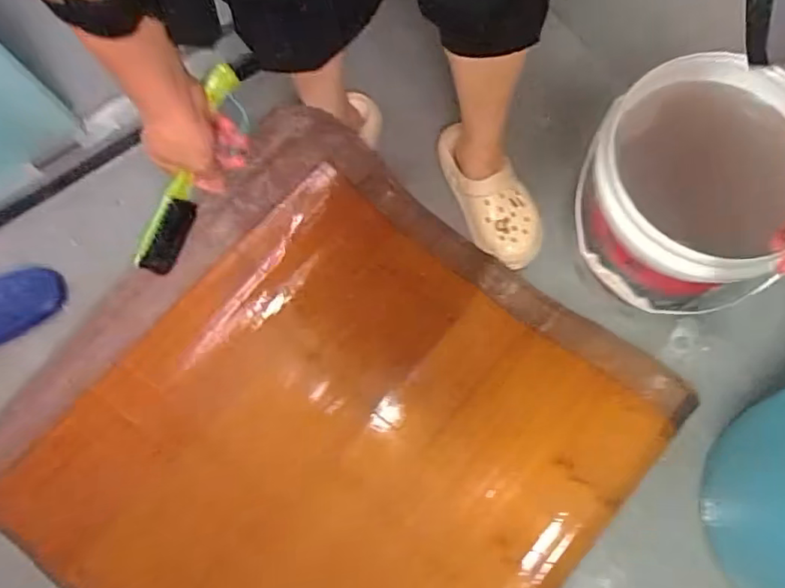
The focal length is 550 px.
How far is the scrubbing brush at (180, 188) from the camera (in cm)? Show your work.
Edges: (241, 55), (148, 272)
Real size parallel to the image plane: about 22.8 cm
Size in pixels = sqrt((241 - 148)^2 + (272 - 55)^2) = 236 px
Depth = focal length * real size / size in pixels = 550 * 22.8 / 236 = 53.1 cm
